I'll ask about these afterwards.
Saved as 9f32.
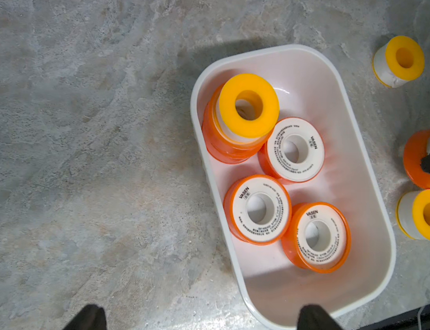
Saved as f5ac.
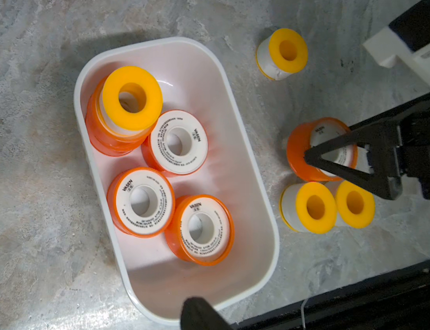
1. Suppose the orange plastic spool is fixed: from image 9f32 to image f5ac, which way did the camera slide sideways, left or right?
right
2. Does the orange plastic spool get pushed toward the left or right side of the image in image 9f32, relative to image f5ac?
right
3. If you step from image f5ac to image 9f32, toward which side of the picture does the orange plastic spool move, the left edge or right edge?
right edge
